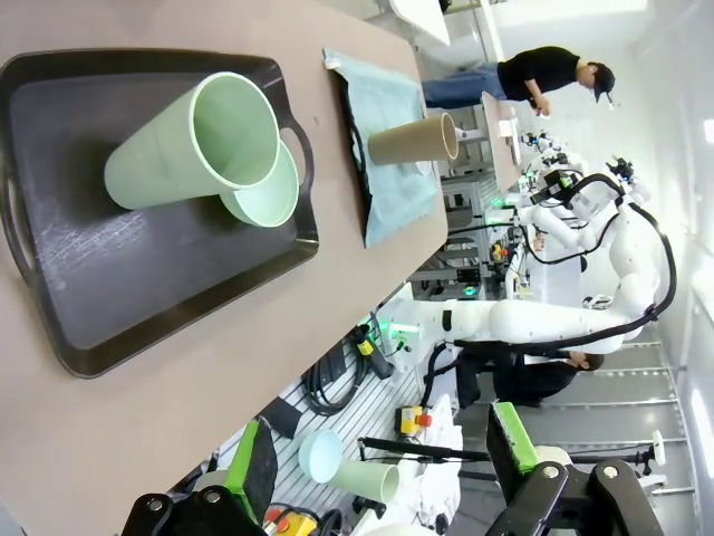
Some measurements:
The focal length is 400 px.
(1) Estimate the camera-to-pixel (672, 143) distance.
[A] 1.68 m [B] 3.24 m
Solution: B
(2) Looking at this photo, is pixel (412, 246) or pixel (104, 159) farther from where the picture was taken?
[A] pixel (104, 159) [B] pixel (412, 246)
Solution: B
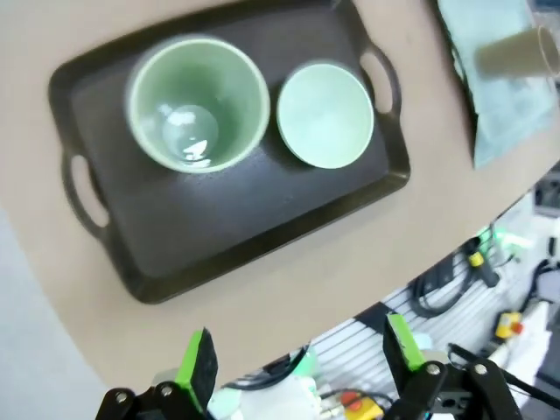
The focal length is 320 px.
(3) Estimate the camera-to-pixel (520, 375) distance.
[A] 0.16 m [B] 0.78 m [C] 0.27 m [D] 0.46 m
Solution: B
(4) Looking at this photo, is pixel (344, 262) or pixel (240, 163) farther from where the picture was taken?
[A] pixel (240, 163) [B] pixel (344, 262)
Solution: B
